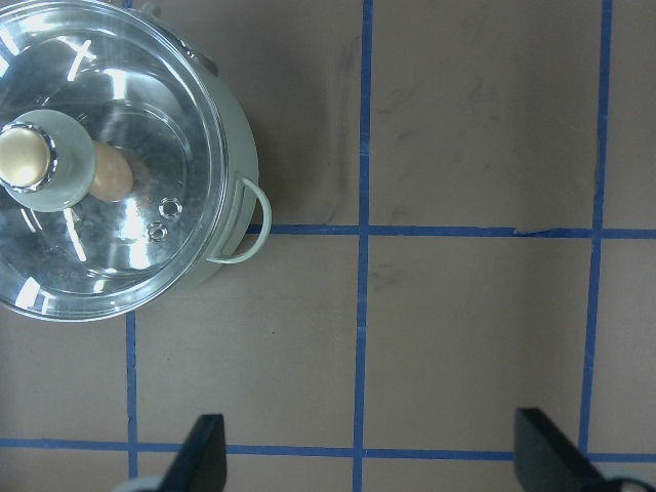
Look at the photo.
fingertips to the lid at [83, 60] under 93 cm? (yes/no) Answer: Yes.
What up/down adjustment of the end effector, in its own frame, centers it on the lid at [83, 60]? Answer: 19.3 cm up.
